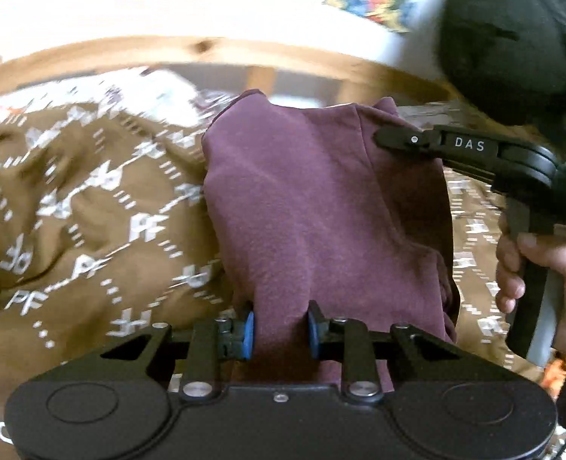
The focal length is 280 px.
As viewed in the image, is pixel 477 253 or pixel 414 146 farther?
pixel 477 253

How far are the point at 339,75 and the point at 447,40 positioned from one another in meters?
0.218

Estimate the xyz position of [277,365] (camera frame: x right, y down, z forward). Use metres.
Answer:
(-0.003, 0.068, 0.130)

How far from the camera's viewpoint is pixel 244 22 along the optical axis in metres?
0.401

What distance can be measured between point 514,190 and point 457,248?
0.251 meters

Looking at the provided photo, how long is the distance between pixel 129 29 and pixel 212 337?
506mm

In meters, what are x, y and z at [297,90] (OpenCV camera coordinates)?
(0.027, -0.265, 0.492)

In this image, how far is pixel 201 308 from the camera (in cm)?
22.9

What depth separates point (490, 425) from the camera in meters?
0.036

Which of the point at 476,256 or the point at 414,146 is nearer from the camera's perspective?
the point at 414,146

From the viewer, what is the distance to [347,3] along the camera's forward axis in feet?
1.371

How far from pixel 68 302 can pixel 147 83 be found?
1.053 feet

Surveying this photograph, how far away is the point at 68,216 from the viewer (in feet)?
0.642

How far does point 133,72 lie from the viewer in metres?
0.332

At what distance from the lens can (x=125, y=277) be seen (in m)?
0.219

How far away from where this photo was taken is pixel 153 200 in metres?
0.272

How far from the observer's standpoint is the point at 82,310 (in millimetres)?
178

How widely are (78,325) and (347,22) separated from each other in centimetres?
63.8

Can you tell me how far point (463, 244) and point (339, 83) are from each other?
37.0cm

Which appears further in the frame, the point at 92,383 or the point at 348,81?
the point at 348,81

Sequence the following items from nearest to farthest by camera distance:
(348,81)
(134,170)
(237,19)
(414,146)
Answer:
(414,146)
(134,170)
(237,19)
(348,81)

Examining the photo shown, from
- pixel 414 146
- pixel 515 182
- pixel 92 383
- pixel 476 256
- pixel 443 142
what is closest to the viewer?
pixel 92 383

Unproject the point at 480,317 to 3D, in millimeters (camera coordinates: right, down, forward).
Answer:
(251, 108, 282)
